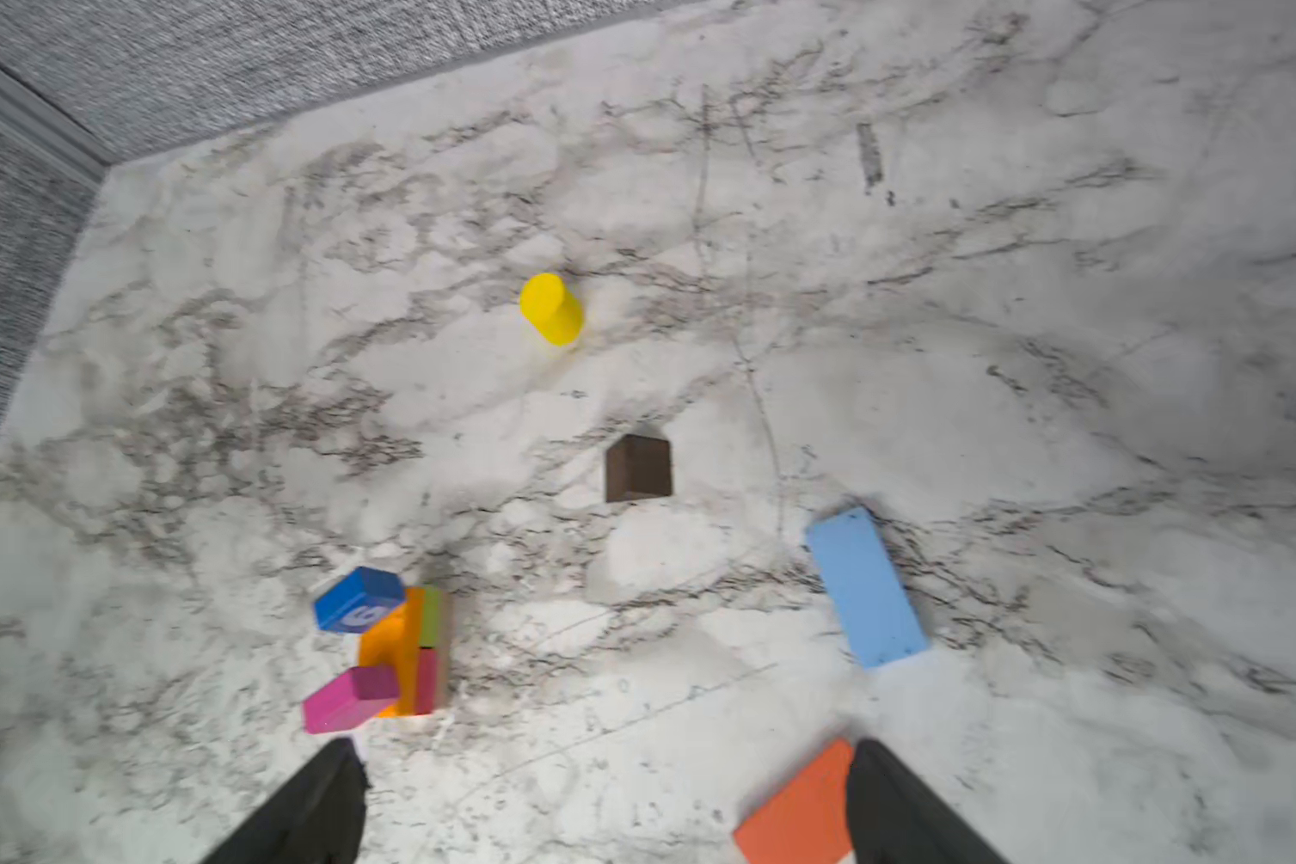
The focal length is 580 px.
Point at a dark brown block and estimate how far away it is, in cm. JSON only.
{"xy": [639, 459], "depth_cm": 30.1}
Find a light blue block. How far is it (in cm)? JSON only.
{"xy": [856, 570], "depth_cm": 24.9}
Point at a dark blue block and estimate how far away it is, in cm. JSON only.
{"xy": [369, 591], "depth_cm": 27.0}
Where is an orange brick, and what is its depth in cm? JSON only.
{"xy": [794, 842], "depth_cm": 22.8}
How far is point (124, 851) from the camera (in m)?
0.367
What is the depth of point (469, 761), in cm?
30.1
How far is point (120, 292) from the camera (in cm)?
58.0
